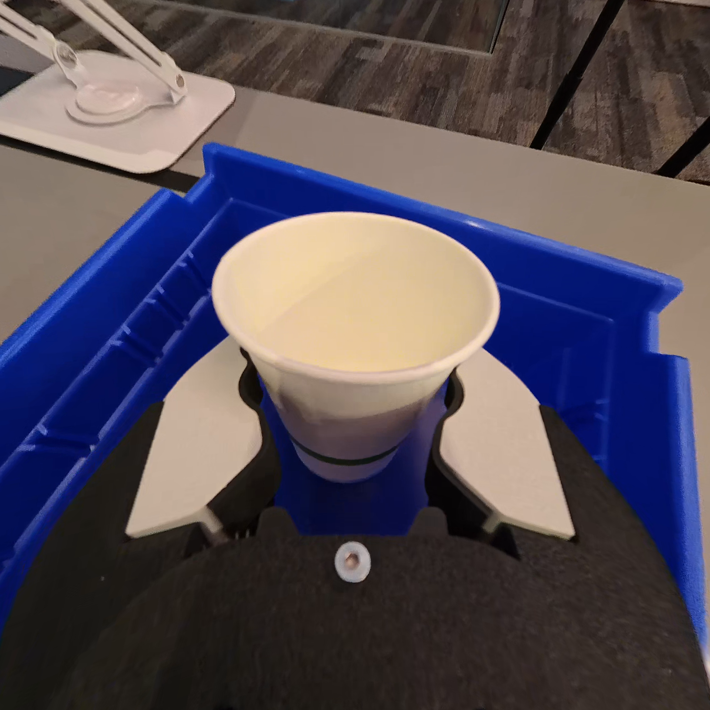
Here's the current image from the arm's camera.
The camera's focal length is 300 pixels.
* **distance from camera to the white paper cup at pixel (353, 307) (centimeters):** 14
* **the spot at pixel (492, 118) depth from viewpoint (centimeters):** 158
* **distance camera to the blue bin at pixel (461, 226) (centimeters):** 13
* **est. distance the white paper cup at pixel (353, 307) to the spot at pixel (188, 203) (centimeters):** 9
* **true distance the spot at pixel (424, 433) to the blue bin at pixel (461, 226) (centimeters):** 12
* **the spot at pixel (293, 7) camera range (centimeters):** 214
